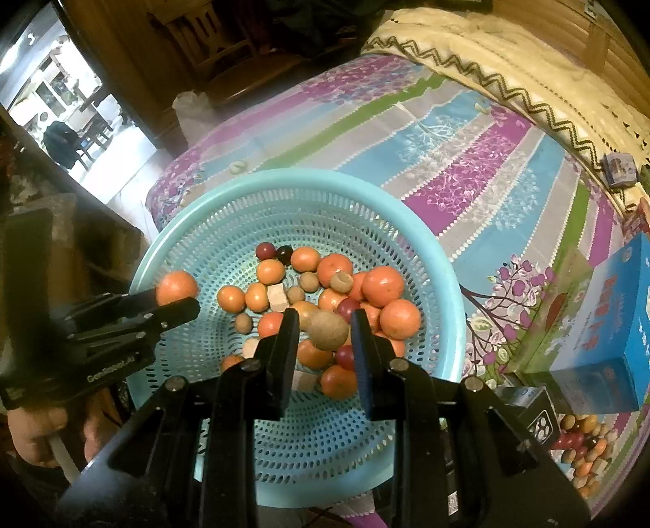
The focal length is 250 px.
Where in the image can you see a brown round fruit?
(328,330)

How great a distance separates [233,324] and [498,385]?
0.355 metres

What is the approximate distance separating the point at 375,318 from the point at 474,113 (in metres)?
0.513

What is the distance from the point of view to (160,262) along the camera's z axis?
0.256m

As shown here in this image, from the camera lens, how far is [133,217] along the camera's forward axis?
4.261 feet

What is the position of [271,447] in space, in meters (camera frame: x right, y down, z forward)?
(-0.054, 0.207, 0.211)

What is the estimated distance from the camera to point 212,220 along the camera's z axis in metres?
0.291

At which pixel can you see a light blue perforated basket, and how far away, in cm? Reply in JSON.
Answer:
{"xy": [414, 228], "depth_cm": 23.0}

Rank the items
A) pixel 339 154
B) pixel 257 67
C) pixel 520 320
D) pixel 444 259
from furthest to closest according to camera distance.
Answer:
1. pixel 257 67
2. pixel 339 154
3. pixel 520 320
4. pixel 444 259

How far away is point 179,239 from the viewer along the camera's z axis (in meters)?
0.270

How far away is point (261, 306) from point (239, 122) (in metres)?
0.461

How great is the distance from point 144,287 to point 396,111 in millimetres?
534

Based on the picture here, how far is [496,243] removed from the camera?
300 mm

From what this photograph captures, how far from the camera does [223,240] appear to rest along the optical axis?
31.6 centimetres

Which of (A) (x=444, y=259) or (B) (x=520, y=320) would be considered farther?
(B) (x=520, y=320)

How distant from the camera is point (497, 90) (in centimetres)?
40.8

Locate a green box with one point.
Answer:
[557, 301]

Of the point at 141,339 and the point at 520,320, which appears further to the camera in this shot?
the point at 520,320

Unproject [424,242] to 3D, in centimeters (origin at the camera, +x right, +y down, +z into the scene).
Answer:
(9.9, -1.5, 22.3)

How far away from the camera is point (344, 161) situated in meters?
0.395

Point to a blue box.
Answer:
[609, 325]
